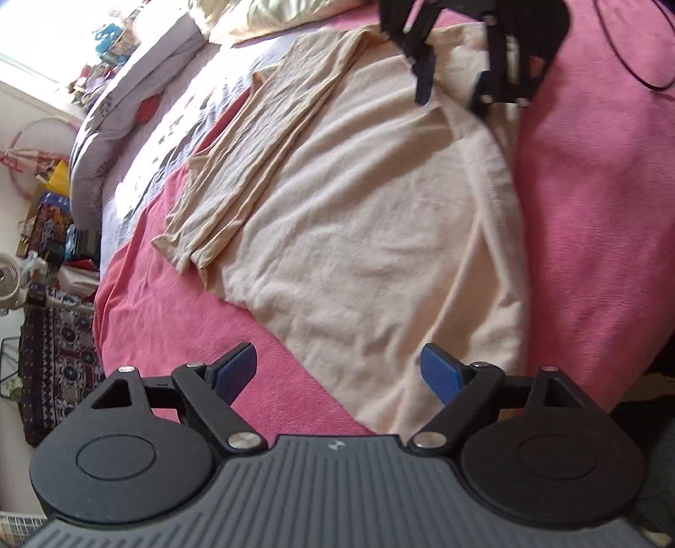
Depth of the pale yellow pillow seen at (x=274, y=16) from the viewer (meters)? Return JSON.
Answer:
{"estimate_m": 0.447}
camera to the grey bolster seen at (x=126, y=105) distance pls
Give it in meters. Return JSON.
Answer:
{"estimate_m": 0.706}
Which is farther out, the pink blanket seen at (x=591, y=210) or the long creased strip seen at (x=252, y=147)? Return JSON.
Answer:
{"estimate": "long creased strip"}
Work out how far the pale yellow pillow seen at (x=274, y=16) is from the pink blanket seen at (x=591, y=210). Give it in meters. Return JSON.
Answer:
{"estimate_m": 0.615}
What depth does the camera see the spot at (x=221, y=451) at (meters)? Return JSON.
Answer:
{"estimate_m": 0.061}
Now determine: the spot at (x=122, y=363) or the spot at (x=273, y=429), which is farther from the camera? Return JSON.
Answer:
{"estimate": "spot at (x=122, y=363)"}
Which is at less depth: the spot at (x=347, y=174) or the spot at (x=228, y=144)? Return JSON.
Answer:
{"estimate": "spot at (x=347, y=174)"}
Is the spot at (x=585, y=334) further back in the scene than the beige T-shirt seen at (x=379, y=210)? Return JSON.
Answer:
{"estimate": false}
